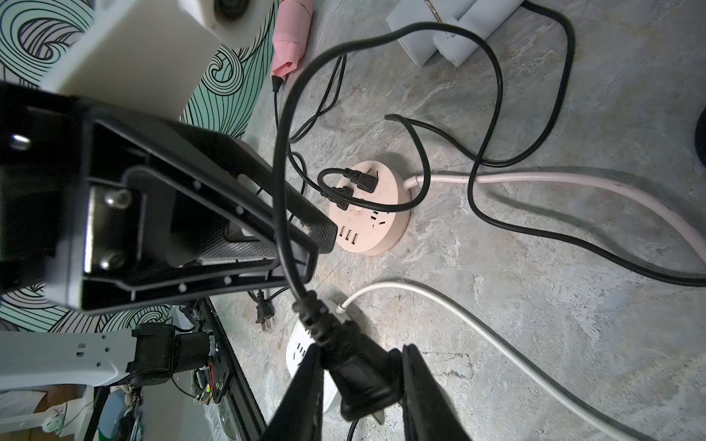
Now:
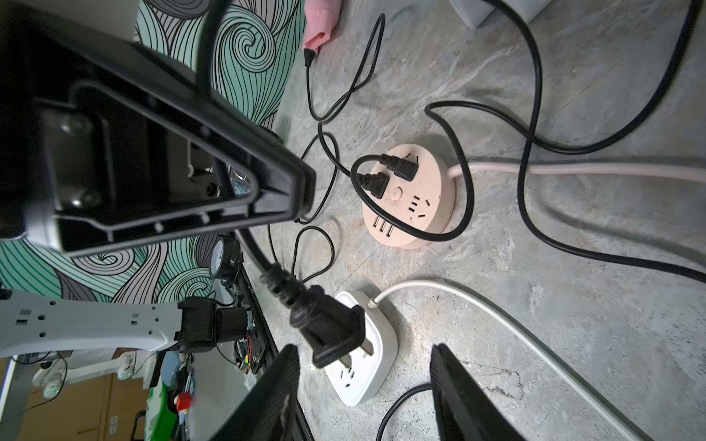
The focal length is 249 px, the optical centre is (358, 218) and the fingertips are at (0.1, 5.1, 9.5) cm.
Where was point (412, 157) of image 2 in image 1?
[373, 172]
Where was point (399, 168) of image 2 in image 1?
[361, 181]
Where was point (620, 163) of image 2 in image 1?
[531, 172]
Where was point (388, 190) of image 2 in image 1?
[352, 202]
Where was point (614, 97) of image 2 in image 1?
[523, 123]
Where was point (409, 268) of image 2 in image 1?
[373, 273]
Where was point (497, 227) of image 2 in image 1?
[445, 230]
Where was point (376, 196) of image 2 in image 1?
[341, 208]
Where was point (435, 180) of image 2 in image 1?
[392, 191]
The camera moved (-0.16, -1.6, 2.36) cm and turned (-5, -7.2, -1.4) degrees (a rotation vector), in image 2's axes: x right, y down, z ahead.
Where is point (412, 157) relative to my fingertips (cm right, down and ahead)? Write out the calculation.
Same point in image 1: (373, 172)
Lens distortion: small
Without the rotation = (373, 172) rotated by (5, 7.2, 1.4) degrees = (407, 149)
Shift in y = 149 − 157 = -8 px, too small to triangulate
Depth ≈ 26.7 cm
Right of the camera ≈ 5.8 cm
Down from the camera ≈ -6.0 cm
From the fingertips = (right, down, depth) − fingertips = (5.8, -6.0, 26.7) − (0.1, 5.1, 9.5) = (5.7, -11.1, 17.2) cm
Between the fingers? no
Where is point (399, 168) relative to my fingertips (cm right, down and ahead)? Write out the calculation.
Same point in image 1: (361, 181)
Lens distortion: small
Without the rotation = (361, 181) rotated by (5, 7.2, 1.4) degrees = (394, 158)
Shift in y = 158 − 168 = -10 px
Pixels from centre = 158 − 218 = -60 px
Depth = (focal length × move down − pixels from centre × move ahead) ÷ shift = (249 × (-1.6) − (-60) × 2.36) ÷ (-10) = (-398.4 − (-141.6)) ÷ (-10) = -256.8 ÷ (-10) = 25.7 cm
Right of the camera ≈ 4.2 cm
Down from the camera ≈ -4.7 cm
From the fingertips = (right, down, depth) − fingertips = (4.2, -4.7, 25.7) − (0.1, 5.1, 9.5) = (4.1, -9.8, 16.2) cm
Between the fingers? no
